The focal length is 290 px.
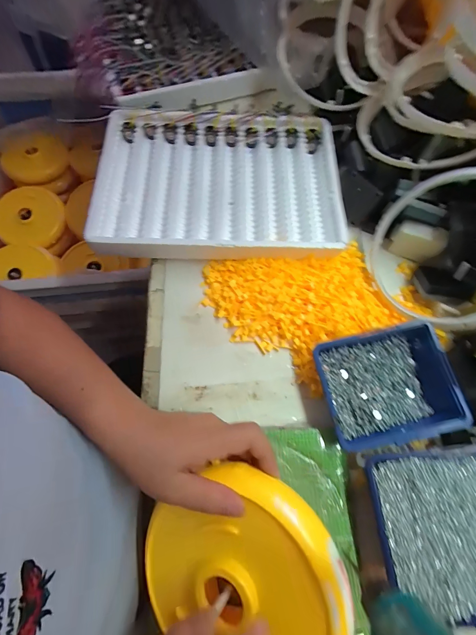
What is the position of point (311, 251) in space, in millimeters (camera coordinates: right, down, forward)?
(99, -89, 393)

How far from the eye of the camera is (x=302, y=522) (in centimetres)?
22.3

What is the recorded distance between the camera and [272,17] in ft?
1.58

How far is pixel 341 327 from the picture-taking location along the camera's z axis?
372 millimetres

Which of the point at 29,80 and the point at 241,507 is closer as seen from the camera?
the point at 241,507

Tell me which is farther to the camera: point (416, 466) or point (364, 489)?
point (364, 489)

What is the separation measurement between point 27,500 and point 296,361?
297 mm

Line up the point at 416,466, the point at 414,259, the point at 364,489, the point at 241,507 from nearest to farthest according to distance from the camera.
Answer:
1. the point at 241,507
2. the point at 416,466
3. the point at 364,489
4. the point at 414,259

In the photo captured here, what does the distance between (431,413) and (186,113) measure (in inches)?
21.59

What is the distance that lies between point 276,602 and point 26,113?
1.20m

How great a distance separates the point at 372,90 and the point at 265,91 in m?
0.18

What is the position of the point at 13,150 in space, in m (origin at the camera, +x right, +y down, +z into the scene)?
(-0.648, -0.481, 0.847)

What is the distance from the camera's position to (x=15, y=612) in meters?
0.17

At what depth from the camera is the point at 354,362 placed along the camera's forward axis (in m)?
0.35

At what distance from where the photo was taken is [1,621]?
15.9cm

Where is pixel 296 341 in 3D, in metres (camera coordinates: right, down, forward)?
(0.075, 0.032, 0.379)

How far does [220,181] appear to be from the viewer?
456mm

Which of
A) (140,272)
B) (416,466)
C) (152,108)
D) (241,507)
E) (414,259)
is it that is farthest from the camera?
(140,272)

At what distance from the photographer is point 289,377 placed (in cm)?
37.7

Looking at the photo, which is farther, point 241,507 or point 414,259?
point 414,259

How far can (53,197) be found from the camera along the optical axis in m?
0.81

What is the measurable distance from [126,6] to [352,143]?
45.4 cm

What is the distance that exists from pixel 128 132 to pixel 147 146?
1.32 inches
